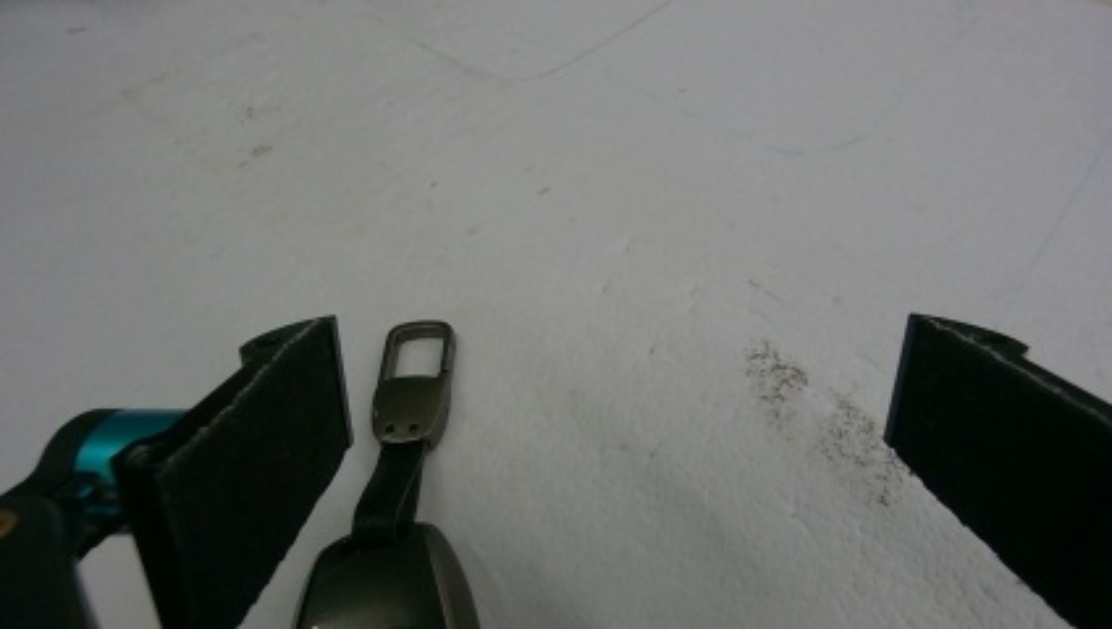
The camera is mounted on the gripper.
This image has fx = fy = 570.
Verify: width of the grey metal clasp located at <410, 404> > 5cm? no
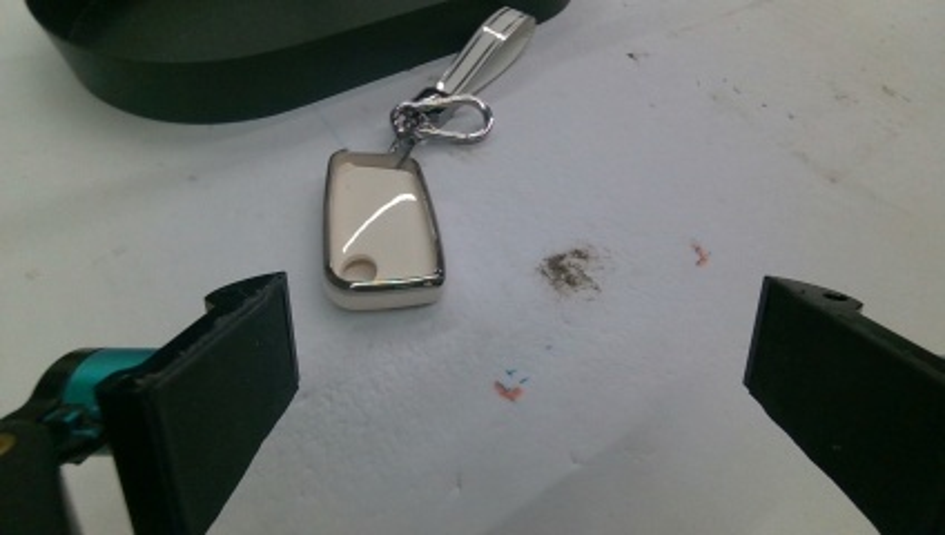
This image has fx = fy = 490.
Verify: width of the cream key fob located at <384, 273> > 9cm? no
